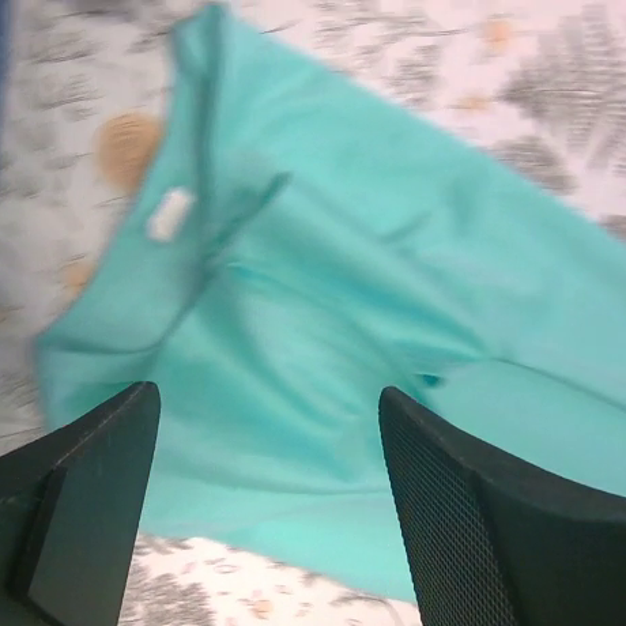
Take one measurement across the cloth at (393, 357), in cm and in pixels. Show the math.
Real span ≈ 25.8 cm
Edges: (281, 559), (500, 167)
Span in pixels = √((500 - 281)² + (559 - 167)²) = 449 px
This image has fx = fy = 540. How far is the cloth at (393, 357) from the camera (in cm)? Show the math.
Distance from the camera = focal length · real span / span in pixels = 540 · 25.8 / 449 = 31.0 cm
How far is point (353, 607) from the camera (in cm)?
31.1
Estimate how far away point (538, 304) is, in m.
0.326
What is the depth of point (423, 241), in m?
0.303
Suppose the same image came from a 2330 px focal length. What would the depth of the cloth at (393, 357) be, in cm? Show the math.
Distance from the camera = focal length · real span / span in pixels = 2330 · 25.8 / 449 = 133.9 cm
